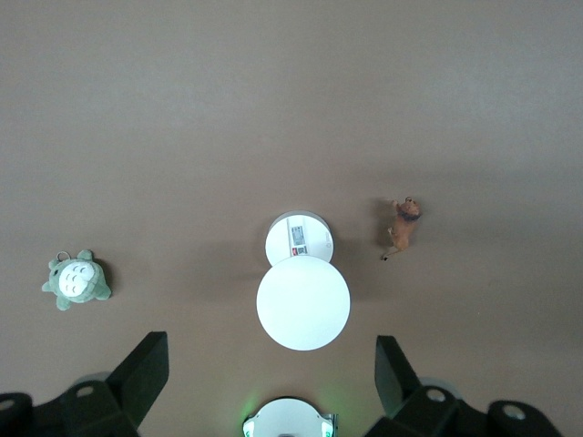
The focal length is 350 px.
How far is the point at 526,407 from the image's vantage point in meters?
0.096

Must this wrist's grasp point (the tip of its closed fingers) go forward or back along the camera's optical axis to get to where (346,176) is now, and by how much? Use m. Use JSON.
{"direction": "forward", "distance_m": 0.451}

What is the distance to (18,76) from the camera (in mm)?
575

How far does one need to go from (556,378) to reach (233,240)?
705mm

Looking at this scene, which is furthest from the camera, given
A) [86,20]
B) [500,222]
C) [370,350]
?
[370,350]

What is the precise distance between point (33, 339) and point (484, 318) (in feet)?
2.923

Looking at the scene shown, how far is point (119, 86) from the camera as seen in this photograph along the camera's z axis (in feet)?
1.898

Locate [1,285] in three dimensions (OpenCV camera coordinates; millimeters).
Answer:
(-560, 120, 669)

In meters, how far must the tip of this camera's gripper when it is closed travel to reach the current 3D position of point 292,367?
0.595

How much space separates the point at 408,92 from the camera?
579 mm

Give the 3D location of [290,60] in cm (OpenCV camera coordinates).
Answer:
(-0.7, -26.2, 56.8)

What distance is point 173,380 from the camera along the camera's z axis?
722mm

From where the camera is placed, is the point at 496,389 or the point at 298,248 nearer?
the point at 298,248

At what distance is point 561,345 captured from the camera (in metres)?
0.693

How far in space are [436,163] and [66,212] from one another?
66.5 centimetres

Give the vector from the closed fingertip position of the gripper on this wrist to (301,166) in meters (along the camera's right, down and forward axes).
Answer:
(0.023, -0.159, 0.447)

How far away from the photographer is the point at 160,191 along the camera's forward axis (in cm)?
62.3

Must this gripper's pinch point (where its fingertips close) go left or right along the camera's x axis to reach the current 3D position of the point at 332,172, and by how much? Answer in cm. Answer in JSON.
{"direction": "right", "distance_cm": 7.6}

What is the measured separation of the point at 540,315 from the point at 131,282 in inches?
31.07

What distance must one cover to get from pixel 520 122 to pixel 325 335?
48.7 centimetres

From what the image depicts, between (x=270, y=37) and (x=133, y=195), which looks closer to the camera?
(x=270, y=37)

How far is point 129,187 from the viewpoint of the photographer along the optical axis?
24.45 inches

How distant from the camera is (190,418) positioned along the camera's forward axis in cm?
74.7

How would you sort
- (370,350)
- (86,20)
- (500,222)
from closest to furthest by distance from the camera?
(86,20) → (500,222) → (370,350)

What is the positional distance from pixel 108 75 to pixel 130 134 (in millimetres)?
98

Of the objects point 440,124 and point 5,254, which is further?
point 5,254

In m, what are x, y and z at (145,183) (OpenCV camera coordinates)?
(-0.262, -0.069, 0.619)
